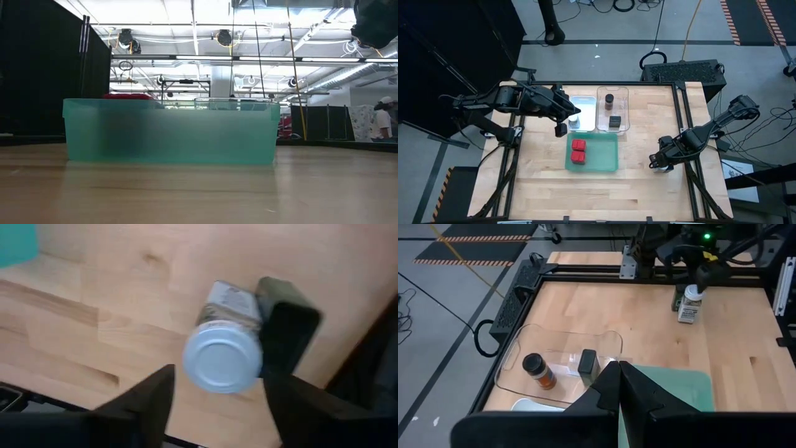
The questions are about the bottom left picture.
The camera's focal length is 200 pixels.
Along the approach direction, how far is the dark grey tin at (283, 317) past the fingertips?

2.4 centimetres

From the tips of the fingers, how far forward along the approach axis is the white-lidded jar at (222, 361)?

0.8 centimetres

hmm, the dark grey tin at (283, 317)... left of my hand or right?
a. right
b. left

a

